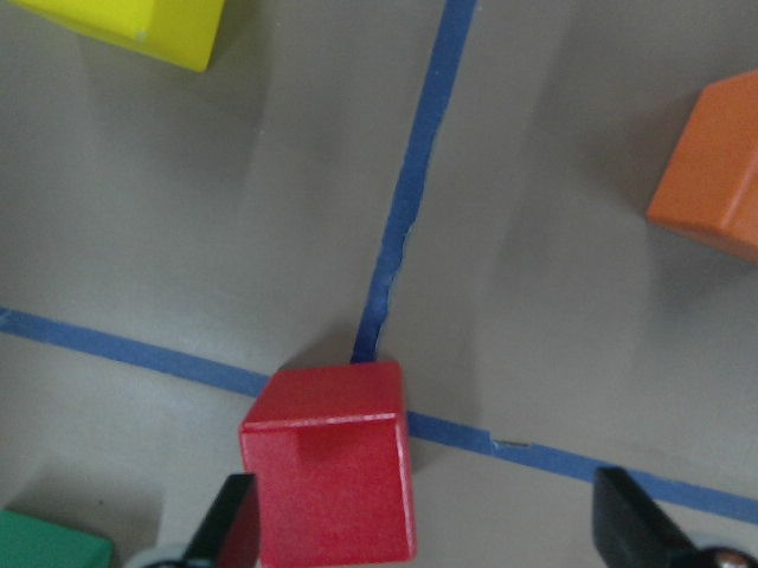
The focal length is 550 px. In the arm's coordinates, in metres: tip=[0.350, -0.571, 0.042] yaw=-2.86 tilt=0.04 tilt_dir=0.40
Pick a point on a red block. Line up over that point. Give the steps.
Red block: at (325, 431)
Where the gripper would land: (417, 419)
Offset right in the picture ≈ -0.028 m
Offset up in the picture ≈ 0.015 m (measured parallel to the ground, though from here the point appears below the landing spot)
Picture right, in the arm's axes = (cos(yaw), sin(yaw)) = (cos(-2.86), sin(-2.86)) = (-0.961, -0.278)
Picture up, in the arm's axes = (-sin(yaw), cos(yaw)) = (0.278, -0.961)
Move = offset right × picture right + offset up × picture up = -0.028 × (-0.961, -0.278) + 0.015 × (0.278, -0.961) = (0.031, -0.007) m
Goal = tip + move = (0.350, -0.571) + (0.031, -0.007) = (0.381, -0.578) m
Distance to move = √(0.031² + (-0.007)²) = 0.032 m
Lined up before moving (within 0.02 m)? 0.032 ≥ 0.02, so no
